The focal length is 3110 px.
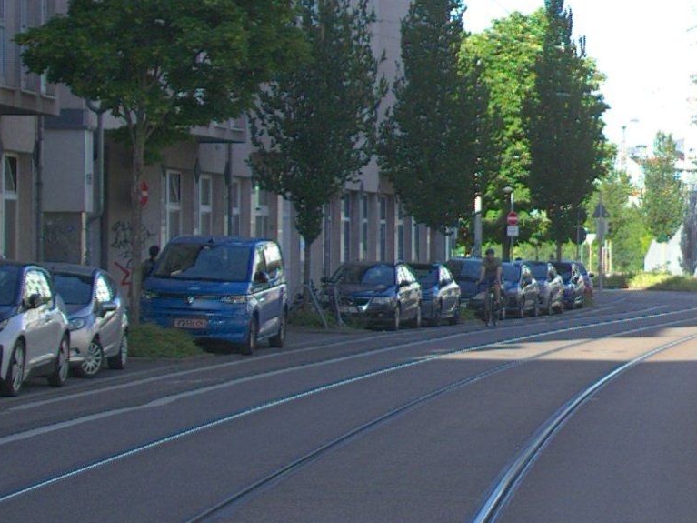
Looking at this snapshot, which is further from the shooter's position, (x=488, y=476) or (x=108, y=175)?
(x=108, y=175)

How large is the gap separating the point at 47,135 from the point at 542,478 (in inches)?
1334

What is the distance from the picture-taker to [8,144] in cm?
5226

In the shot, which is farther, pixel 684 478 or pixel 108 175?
pixel 108 175

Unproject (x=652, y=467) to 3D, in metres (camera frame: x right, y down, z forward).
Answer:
(2.16, 1.46, 22.10)

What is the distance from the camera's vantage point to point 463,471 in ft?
70.7

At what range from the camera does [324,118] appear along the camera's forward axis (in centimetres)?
6362

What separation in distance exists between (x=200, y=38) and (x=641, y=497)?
29.3 meters

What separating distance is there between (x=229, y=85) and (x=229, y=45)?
2.84 metres

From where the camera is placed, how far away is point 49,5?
50.5 m

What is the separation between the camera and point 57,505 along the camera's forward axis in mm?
18825

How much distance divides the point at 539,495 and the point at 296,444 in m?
5.48

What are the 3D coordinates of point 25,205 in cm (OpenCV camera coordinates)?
(-540, -93, 5263)

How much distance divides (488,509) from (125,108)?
3982cm

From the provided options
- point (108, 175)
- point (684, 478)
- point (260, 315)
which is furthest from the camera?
point (108, 175)

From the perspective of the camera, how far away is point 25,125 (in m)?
52.5

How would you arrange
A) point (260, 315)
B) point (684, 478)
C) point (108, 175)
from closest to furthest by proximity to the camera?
point (684, 478), point (260, 315), point (108, 175)

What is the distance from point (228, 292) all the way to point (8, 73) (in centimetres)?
570

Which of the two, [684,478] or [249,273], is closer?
[684,478]

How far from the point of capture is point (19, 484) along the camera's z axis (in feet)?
68.0

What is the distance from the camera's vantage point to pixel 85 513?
18.3 m

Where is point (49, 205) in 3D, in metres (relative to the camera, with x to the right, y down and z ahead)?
(-5.24, -0.98, 55.20)

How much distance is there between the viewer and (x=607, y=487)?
20.3m
